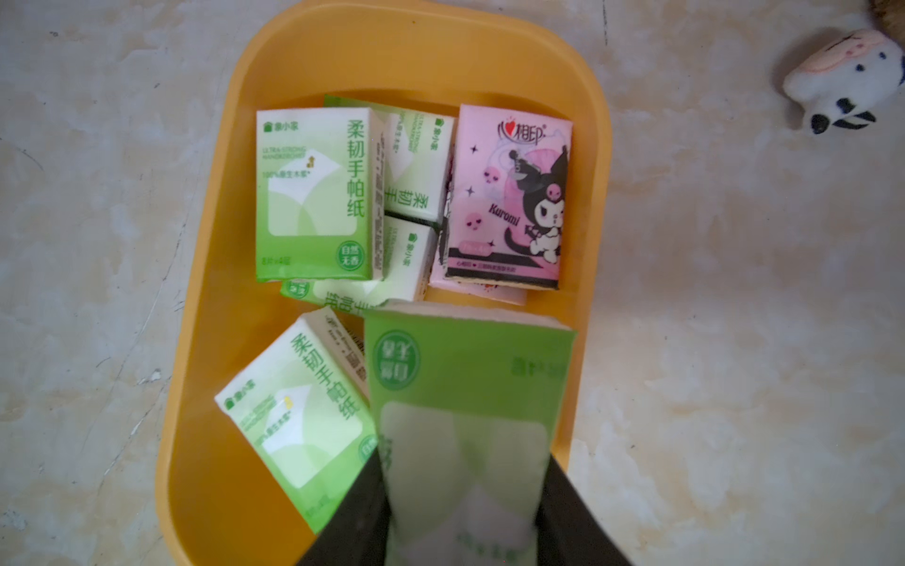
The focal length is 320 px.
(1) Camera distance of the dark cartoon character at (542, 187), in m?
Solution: 0.145 m
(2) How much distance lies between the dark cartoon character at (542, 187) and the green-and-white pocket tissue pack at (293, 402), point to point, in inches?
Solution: 5.6 in
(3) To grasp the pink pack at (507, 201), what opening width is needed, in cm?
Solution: 5.3 cm
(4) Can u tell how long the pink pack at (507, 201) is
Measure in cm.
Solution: 7.5 cm
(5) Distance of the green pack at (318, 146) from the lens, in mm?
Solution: 147 mm
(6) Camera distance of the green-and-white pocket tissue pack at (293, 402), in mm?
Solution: 138 mm
